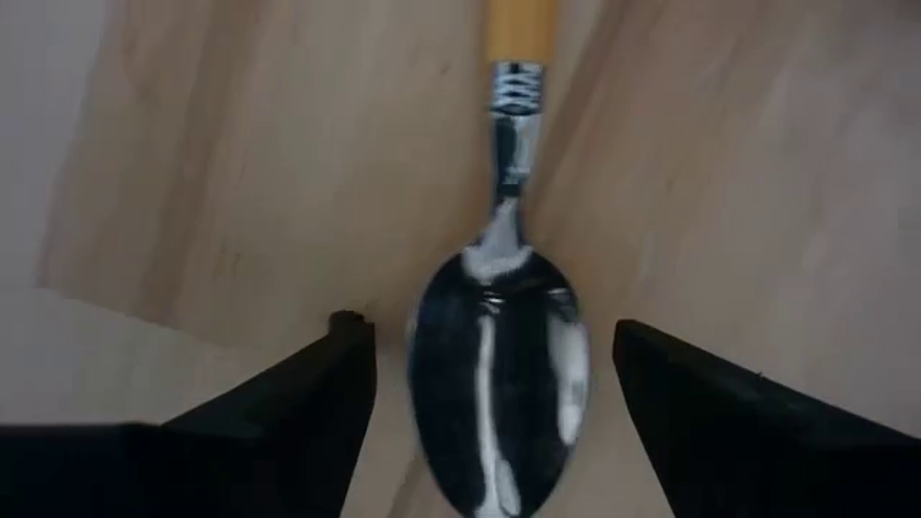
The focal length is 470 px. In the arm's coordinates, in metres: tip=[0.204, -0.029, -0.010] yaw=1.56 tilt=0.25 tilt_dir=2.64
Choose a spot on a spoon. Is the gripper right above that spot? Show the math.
Spoon: at (497, 337)
Where the gripper would land: (506, 344)
Gap right in the image ≈ -0.003 m
Gap up in the image ≈ 0.003 m
Image right, in the arm's axes = (cos(yaw), sin(yaw)) = (cos(1.56), sin(1.56)) = (0.011, 1.000)
Image up, in the arm's axes = (-sin(yaw), cos(yaw)) = (-1.000, 0.011)
Move = gap right · image right + gap up · image up = -0.003 · (0.011, 1.000) + 0.003 · (-1.000, 0.011) = (-0.003, -0.003) m
Target = tip + move = (0.204, -0.029) + (-0.003, -0.003) = (0.201, -0.032) m
Length of the move = √((-0.003)² + (-0.003)²) = 0.004 m
Lined up (within 0.02 m)? 0.004 < 0.02, so yes
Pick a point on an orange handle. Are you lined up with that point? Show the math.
Orange handle: at (507, 23)
Where the gripper would land: (506, 344)
Gap right in the image ≈ -0.002 m
Gap up in the image ≈ 0.070 m
Image right, in the arm's axes = (cos(yaw), sin(yaw)) = (cos(1.56), sin(1.56)) = (0.011, 1.000)
Image up, in the arm's axes = (-sin(yaw), cos(yaw)) = (-1.000, 0.011)
Move = gap right · image right + gap up · image up = -0.002 · (0.011, 1.000) + 0.070 · (-1.000, 0.011) = (-0.070, -0.001) m
Target = tip + move = (0.204, -0.029) + (-0.070, -0.001) = (0.134, -0.030) m
Length of the move = √((-0.070)² + (-0.001)²) = 0.070 m
Lined up (within 0.02 m)? 0.070 ≥ 0.02, so no
